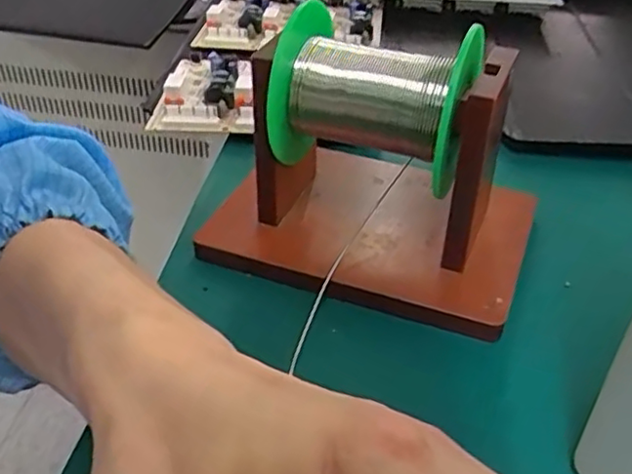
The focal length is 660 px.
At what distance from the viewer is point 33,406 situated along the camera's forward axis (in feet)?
3.59

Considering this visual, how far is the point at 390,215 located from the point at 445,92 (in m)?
0.08

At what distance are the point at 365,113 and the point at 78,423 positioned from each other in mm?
968

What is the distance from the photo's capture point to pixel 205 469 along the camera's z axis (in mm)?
130

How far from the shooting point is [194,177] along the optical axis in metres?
0.90

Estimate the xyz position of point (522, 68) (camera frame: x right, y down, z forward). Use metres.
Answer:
(0.150, -0.122, 0.478)

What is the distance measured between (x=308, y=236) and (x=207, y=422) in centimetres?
16.8

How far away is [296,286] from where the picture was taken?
28.5cm

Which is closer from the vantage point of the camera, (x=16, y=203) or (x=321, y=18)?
(x=16, y=203)

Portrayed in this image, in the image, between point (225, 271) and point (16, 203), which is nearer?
point (16, 203)

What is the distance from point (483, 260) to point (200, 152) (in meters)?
0.63

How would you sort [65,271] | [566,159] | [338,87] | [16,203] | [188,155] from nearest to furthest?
[65,271] < [16,203] < [338,87] < [566,159] < [188,155]

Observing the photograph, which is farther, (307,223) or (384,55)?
(307,223)

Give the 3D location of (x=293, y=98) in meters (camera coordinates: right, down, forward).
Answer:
(-0.009, -0.058, 0.276)

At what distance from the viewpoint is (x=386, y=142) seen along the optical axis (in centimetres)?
27.1

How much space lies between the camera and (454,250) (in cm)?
26.7

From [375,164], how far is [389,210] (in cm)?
4.1

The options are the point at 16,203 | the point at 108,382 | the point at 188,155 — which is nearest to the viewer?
the point at 108,382

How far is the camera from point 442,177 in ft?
0.88

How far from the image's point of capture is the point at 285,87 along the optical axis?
27.2cm

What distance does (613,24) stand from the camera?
1.753ft

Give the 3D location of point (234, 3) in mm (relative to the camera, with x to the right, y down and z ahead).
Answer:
(-67, -193, 548)
